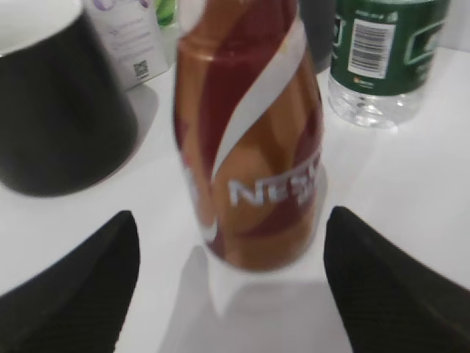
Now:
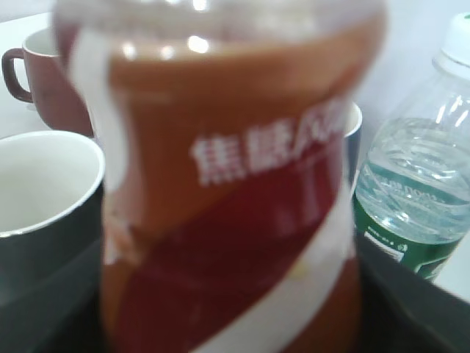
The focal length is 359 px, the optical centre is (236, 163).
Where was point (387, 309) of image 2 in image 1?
on the gripper
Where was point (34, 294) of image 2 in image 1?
on the gripper
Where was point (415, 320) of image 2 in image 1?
on the gripper
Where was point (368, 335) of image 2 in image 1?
on the gripper
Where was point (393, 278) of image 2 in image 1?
on the gripper
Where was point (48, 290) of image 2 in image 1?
on the gripper
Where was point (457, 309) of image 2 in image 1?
on the gripper
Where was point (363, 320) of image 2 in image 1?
on the gripper
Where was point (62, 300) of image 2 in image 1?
on the gripper
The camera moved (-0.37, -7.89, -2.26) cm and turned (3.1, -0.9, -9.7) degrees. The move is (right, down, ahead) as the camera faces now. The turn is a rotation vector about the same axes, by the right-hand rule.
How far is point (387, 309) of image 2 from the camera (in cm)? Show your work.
Match in image 1: it moves with the camera, so can't triangulate
Depth by eye ≈ 6.9 cm
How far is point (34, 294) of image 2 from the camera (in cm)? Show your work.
Match in image 1: it moves with the camera, so can't triangulate
Depth by eye ≈ 7.5 cm
